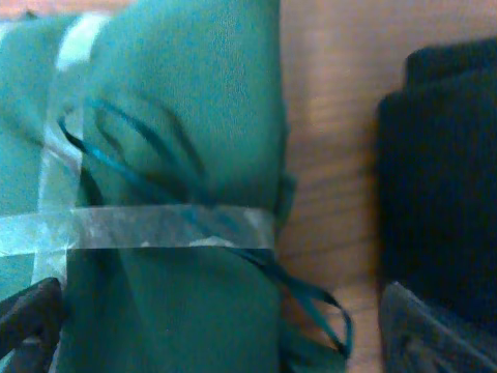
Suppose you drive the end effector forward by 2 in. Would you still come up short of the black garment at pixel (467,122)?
no
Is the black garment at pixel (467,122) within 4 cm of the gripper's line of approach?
no
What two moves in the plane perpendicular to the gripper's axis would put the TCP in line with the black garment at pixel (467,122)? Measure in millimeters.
80 to the right, then 45 up
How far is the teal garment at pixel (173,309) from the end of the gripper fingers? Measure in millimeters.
13
